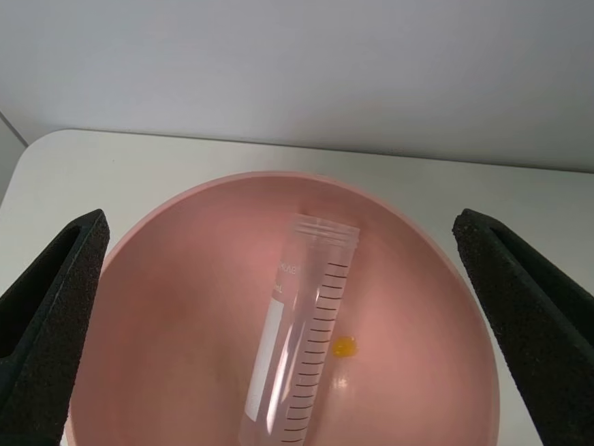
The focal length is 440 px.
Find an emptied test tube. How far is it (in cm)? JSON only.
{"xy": [300, 344], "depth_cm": 18.2}
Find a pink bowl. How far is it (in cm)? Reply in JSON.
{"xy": [142, 377], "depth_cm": 19.0}
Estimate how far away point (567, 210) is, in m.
0.25
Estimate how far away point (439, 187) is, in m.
0.26
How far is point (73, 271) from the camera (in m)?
0.09
